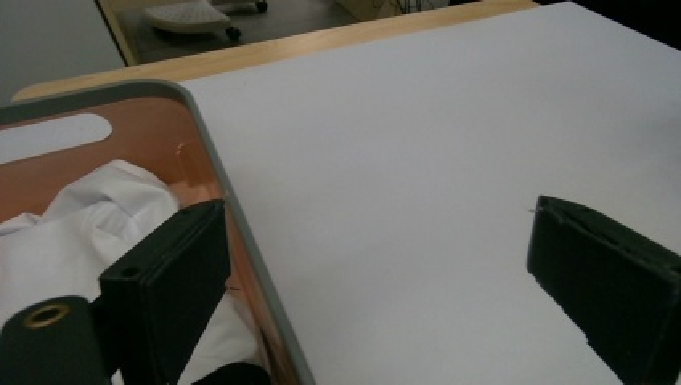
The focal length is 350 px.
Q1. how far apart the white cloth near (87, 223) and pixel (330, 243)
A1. I get 14.8 cm.

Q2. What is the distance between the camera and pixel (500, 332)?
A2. 21.7 cm from the camera.

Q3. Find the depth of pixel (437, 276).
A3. The depth is 24.1 cm.

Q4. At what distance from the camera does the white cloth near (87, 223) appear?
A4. The depth is 19.0 cm.

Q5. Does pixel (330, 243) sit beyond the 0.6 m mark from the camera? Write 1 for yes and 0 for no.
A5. 0

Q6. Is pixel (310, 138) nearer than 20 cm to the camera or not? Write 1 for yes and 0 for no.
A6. 0

